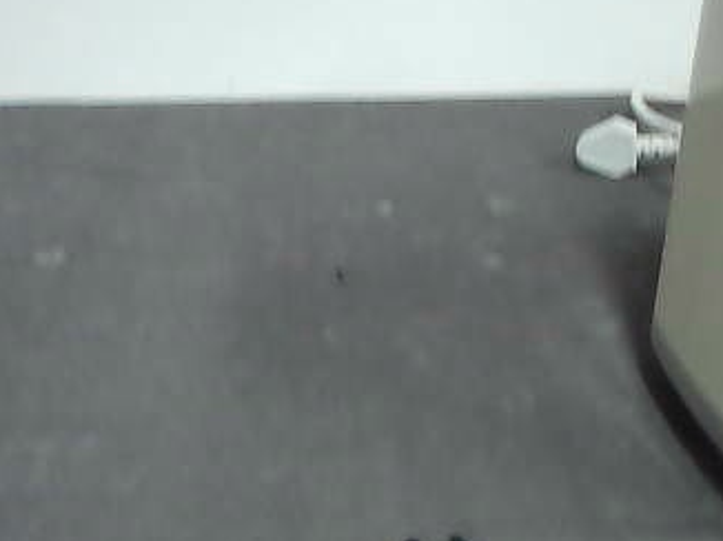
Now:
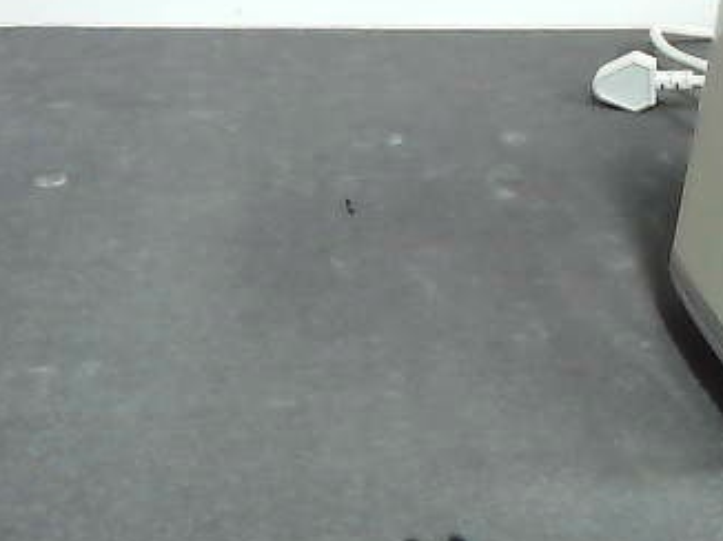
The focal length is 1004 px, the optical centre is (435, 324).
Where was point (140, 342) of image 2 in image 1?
[137, 415]
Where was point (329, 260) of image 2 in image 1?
[321, 330]
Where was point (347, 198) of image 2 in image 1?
[338, 268]
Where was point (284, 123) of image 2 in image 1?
[277, 194]
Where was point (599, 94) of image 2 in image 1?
[583, 160]
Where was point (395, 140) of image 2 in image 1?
[386, 209]
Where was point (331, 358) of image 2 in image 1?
[324, 427]
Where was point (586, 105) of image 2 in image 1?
[570, 171]
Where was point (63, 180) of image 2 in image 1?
[61, 256]
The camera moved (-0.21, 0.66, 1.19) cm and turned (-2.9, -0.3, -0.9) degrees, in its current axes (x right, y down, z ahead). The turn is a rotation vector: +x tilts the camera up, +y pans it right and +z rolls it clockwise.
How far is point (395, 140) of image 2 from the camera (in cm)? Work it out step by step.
Match in image 1: (386, 209)
Lens distortion: small
With the camera's turn undone = (386, 209) rotated by (2.9, 0.3, 0.9) degrees = (393, 156)
Parallax in y = 156 - 140 = 16 px
Pixels from centre = 156 - 324 = -168 px
Depth = (focal length * move down - pixels from centre * move ahead) / parallax = (1004 * 0.66 - (-168) * 1.19) / 16 = (662.64 - (-199.92)) / 16 = 862.56 / 16 = 53.9 cm
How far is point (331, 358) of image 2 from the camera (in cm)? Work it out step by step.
Match in image 1: (324, 427)
Lens distortion: small
With the camera's turn undone = (324, 427) rotated by (2.9, 0.3, 0.9) degrees = (329, 374)
Parallax in y = 374 - 358 = 16 px
Pixels from centre = 374 - 324 = 50 px
Depth = (focal length * move down - pixels from centre * move ahead) / parallax = (1004 * 0.66 - 50 * 1.19) / 16 = (662.64 - 59.5) / 16 = 603.14 / 16 = 37.7 cm
